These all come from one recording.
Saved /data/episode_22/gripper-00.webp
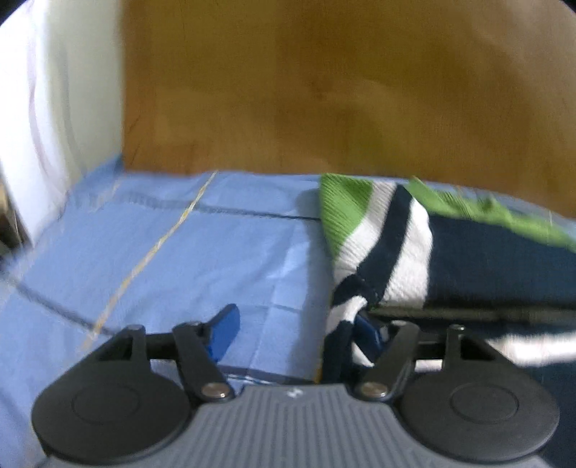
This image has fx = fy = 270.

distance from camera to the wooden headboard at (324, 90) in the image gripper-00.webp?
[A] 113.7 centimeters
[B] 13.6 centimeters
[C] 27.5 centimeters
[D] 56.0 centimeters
[C] 27.5 centimeters
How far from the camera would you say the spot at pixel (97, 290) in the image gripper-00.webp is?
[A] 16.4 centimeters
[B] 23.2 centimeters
[A] 16.4 centimeters
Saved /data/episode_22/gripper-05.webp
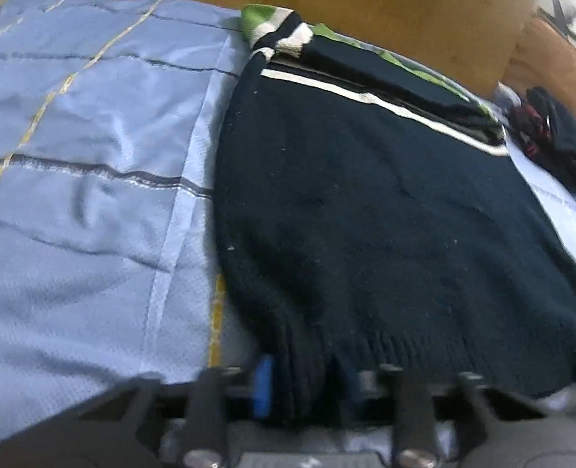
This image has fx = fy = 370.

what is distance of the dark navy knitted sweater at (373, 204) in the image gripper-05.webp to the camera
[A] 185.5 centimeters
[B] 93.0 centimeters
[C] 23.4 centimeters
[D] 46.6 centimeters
[C] 23.4 centimeters
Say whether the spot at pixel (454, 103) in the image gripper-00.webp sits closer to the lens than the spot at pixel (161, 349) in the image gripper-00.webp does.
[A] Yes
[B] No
[B] No
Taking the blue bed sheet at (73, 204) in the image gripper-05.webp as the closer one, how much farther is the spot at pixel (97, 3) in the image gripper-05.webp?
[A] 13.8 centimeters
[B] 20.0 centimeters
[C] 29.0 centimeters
[B] 20.0 centimeters
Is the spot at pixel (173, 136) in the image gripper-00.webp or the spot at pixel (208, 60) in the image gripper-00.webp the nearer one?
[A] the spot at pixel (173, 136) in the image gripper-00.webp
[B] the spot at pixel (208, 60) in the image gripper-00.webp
[B] the spot at pixel (208, 60) in the image gripper-00.webp
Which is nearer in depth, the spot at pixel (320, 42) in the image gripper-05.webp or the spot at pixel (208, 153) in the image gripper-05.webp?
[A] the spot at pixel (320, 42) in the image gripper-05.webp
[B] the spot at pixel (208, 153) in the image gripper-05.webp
[B] the spot at pixel (208, 153) in the image gripper-05.webp
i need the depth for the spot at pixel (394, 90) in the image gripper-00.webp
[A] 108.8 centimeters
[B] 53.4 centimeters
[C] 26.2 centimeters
[C] 26.2 centimeters
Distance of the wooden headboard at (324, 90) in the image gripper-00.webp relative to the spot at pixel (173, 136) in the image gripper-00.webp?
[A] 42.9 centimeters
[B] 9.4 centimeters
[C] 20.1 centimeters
[C] 20.1 centimeters
